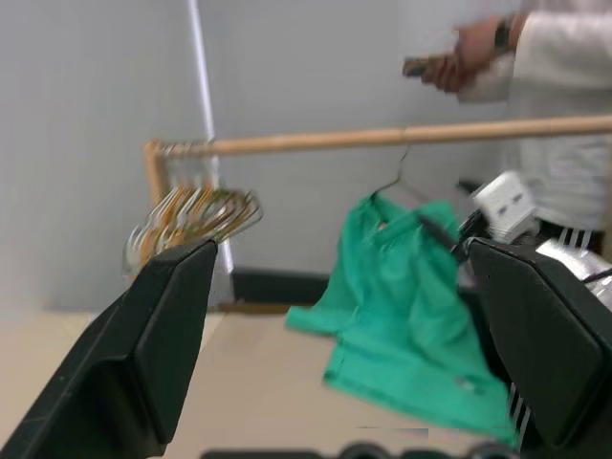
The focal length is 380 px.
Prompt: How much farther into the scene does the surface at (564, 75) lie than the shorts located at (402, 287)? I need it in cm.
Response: 8.8 cm.

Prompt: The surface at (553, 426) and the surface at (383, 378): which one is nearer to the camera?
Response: The surface at (553, 426).

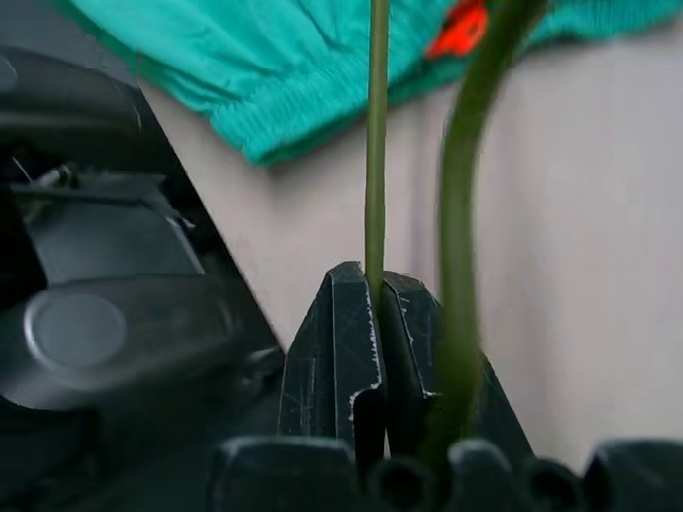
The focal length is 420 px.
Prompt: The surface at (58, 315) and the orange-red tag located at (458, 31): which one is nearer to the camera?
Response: The orange-red tag located at (458, 31).

